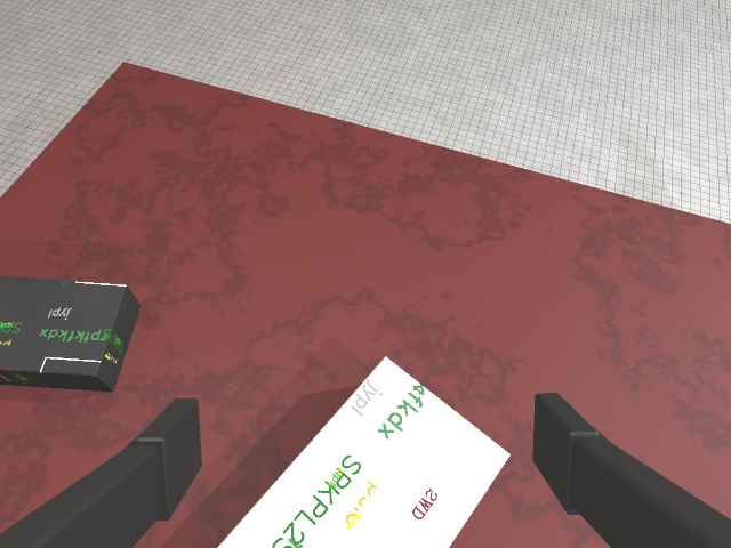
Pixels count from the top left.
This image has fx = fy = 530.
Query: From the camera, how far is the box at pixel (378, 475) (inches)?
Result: 14.0
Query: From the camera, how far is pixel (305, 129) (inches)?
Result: 23.7
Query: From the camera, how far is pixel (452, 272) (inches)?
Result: 20.1
